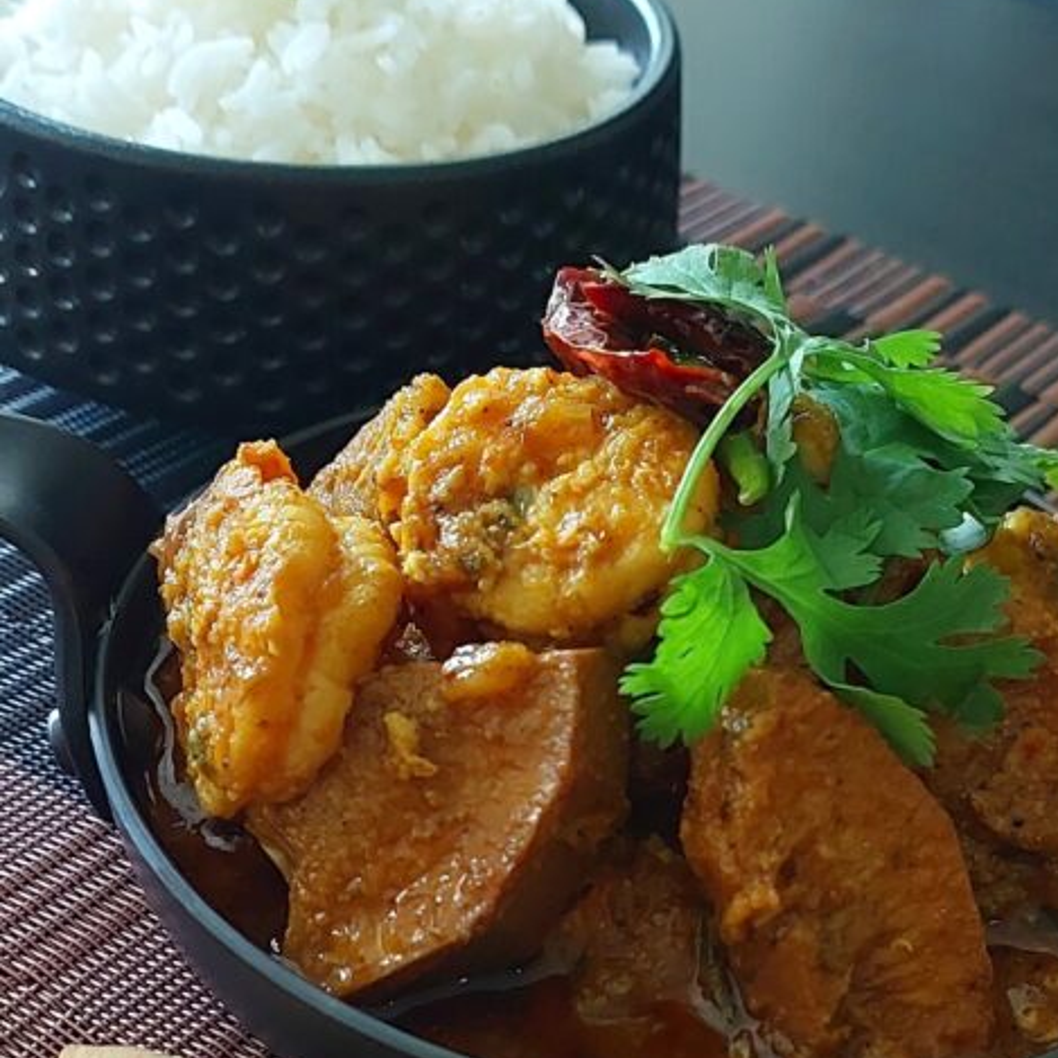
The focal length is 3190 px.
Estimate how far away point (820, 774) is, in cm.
44.1
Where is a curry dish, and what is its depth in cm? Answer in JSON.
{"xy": [623, 842], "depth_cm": 46.2}
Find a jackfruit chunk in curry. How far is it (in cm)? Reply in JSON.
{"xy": [1050, 756], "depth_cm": 46.6}
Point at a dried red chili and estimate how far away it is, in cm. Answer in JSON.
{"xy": [648, 341], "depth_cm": 46.9}
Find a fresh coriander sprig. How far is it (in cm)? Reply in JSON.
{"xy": [840, 524], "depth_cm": 44.4}
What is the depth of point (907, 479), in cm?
44.9
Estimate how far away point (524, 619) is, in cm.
44.4
